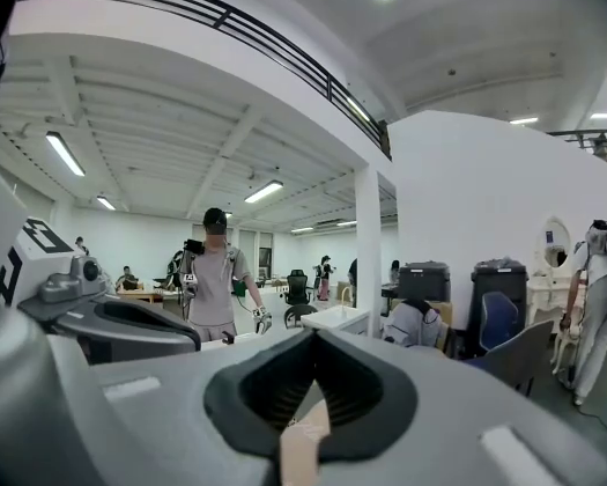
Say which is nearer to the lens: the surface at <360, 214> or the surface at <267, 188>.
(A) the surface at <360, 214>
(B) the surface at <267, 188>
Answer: A
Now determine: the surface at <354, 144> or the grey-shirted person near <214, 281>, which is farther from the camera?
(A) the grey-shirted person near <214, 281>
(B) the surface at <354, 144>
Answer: B
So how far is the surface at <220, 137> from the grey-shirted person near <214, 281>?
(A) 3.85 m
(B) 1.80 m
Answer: B
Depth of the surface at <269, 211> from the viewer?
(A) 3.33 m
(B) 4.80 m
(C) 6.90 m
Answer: B
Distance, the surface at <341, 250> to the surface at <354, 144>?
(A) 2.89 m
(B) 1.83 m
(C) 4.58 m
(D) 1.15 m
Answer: C
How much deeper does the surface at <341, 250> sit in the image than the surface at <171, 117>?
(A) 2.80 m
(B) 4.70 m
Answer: B
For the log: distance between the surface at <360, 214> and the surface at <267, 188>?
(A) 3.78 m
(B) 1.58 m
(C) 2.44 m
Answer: B
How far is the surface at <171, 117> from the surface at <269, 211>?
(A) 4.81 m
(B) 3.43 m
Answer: B
